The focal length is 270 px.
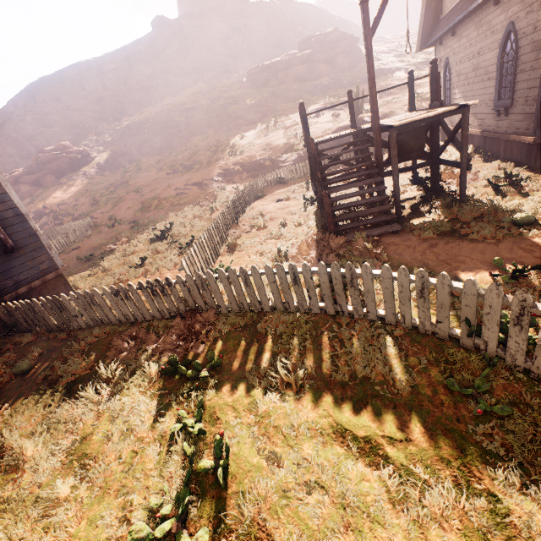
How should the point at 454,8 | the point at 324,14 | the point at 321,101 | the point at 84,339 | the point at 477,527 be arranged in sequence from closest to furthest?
the point at 477,527
the point at 84,339
the point at 454,8
the point at 321,101
the point at 324,14

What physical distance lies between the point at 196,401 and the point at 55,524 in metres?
1.75

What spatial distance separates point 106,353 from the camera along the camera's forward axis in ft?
17.4

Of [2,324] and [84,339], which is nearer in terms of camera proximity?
[84,339]

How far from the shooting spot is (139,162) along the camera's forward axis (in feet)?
122

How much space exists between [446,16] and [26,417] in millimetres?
20157

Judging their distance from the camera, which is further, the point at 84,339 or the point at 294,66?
the point at 294,66

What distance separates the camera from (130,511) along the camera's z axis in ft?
9.14

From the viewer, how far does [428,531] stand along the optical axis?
2.10 metres

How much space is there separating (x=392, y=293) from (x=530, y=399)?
1.73m

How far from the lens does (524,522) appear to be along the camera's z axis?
197 centimetres

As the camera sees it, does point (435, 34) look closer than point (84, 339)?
No

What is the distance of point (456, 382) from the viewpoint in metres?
2.85

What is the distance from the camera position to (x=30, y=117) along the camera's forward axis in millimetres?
48562

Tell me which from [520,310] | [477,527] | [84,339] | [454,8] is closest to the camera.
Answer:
[477,527]

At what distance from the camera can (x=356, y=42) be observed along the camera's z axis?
41.5 metres

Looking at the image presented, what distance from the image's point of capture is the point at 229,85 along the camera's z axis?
151 ft

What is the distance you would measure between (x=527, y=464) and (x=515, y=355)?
3.60 ft

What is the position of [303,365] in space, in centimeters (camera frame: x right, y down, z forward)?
(46, 135, 384)

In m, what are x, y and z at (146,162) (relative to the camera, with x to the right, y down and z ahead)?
(-16.91, -14.72, 36.94)

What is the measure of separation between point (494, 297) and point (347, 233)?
15.5ft

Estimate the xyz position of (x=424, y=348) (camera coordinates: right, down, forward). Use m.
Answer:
(2.05, 1.04, 3.59)

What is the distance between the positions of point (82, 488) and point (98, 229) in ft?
78.7
